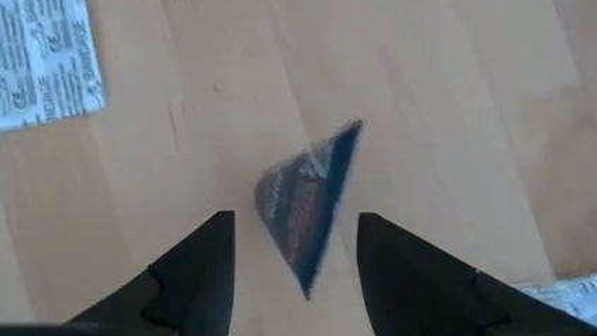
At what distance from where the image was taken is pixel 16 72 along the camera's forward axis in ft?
0.644

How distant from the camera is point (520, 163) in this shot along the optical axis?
0.232m

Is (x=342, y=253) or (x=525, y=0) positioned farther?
(x=525, y=0)

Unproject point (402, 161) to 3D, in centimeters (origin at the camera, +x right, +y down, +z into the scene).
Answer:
(4.9, -0.3, 22.3)

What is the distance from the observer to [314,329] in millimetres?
212

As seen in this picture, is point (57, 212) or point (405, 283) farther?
point (57, 212)

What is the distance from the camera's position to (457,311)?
2.65 inches

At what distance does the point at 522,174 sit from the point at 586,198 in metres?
0.034

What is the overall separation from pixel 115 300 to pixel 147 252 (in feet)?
0.482

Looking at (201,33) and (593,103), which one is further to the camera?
(593,103)

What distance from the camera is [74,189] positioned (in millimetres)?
198

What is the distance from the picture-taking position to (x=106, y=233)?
20.0 centimetres

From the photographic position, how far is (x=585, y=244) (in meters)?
0.235

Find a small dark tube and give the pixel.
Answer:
[308,202]

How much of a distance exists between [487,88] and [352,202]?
0.289ft

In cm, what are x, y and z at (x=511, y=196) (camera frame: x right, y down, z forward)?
(10.2, 1.4, 23.1)

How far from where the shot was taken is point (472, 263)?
226 mm

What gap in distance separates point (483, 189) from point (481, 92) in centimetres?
4.7
